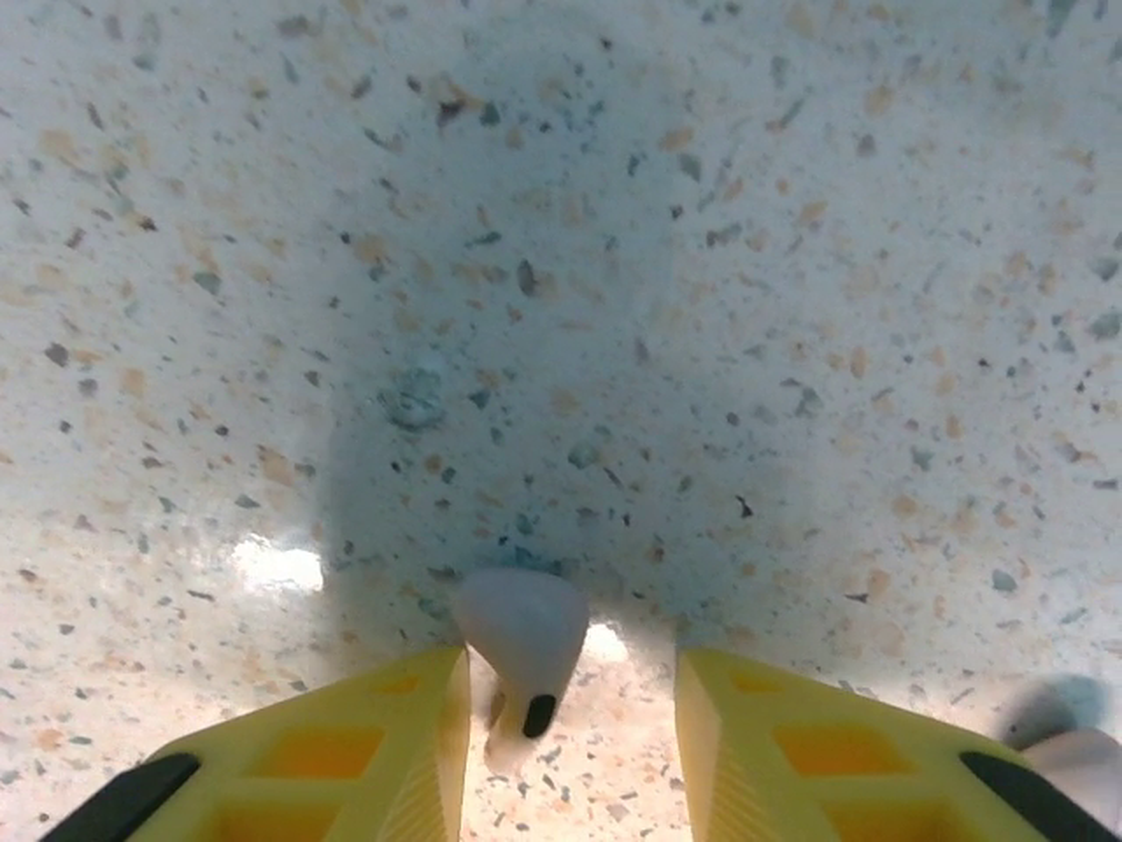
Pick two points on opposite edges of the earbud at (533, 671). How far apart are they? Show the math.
True span ~ 1.9 cm
Endpoints: (510, 568), (547, 729)
Span in the image = sqrt((547 - 510)**2 + (729 - 568)**2) = 165 px
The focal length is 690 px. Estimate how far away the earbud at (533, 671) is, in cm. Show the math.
Depth = focal length * true span / span in the image = 690 * 1.9 / 165 = 7.9 cm
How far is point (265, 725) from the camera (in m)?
0.07
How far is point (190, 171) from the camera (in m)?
0.07
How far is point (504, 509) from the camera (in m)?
0.09
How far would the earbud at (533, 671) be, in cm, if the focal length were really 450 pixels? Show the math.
Depth = focal length * true span / span in the image = 450 * 1.9 / 165 = 5.2 cm
